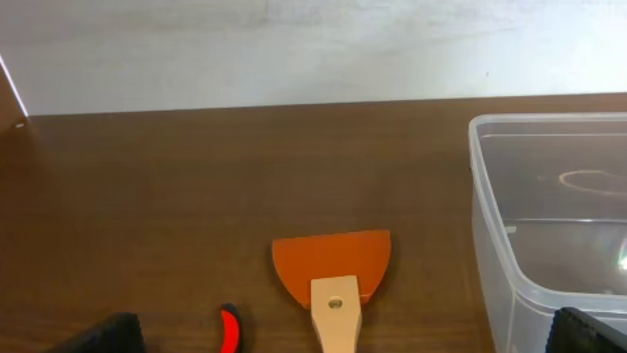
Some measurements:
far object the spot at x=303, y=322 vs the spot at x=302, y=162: The spot at x=302, y=162.
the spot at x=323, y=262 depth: 333 millimeters.
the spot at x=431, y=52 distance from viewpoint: 569 millimeters.
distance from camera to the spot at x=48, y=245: 421 millimeters.
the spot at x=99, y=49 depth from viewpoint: 638 millimeters.
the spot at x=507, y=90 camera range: 581 millimeters.
